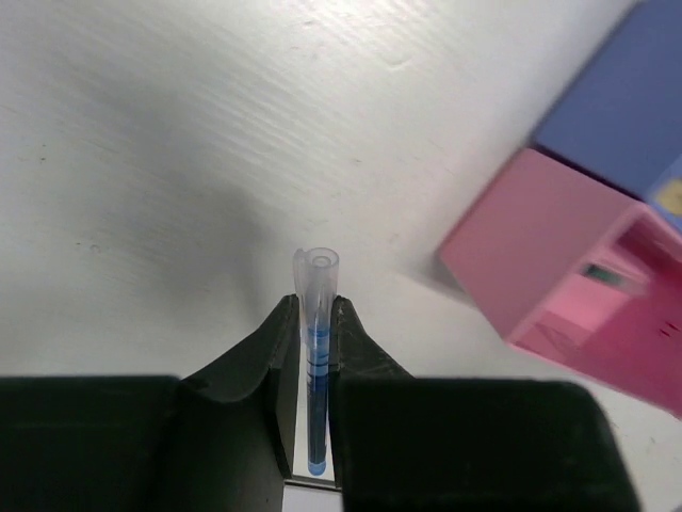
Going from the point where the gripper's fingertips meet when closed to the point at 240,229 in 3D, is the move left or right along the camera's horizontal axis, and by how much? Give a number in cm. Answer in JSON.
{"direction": "left", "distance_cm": 3.9}

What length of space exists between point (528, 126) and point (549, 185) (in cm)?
3.8

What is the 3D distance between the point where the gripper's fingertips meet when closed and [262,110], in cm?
8.5

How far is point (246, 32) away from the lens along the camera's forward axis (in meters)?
0.156

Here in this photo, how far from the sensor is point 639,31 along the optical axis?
0.174m

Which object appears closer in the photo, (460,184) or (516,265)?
(516,265)

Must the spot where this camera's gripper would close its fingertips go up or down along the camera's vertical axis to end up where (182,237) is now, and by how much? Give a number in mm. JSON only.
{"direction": "up", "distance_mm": 27}

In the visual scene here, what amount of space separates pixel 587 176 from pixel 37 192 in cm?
22.6

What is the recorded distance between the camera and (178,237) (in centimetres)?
19.5

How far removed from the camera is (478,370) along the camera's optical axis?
0.984 feet

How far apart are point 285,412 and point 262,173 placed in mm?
119

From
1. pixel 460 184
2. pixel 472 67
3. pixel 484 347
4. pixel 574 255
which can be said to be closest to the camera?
pixel 574 255

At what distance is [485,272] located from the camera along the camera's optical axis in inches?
7.75

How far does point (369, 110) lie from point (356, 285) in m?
0.094

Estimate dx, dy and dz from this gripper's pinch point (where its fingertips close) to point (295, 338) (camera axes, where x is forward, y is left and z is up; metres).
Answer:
(-0.032, 0.005, -0.005)

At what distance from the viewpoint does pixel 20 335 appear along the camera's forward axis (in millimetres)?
204

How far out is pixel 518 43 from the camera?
0.181 m

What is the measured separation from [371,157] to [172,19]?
0.316 feet

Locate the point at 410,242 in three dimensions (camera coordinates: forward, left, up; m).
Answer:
(0.226, -0.042, 0.009)

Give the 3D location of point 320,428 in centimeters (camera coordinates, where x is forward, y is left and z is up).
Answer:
(18.6, 0.6, -7.5)

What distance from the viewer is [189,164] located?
0.585 feet

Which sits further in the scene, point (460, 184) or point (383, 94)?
point (460, 184)

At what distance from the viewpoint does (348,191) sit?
20.1cm

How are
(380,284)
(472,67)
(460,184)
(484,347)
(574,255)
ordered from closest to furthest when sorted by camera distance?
(574,255) → (472,67) → (460,184) → (380,284) → (484,347)

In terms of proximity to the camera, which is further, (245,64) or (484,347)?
(484,347)

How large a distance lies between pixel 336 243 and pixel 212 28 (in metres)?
0.110

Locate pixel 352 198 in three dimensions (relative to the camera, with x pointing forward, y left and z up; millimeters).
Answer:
(204, -9, 30)
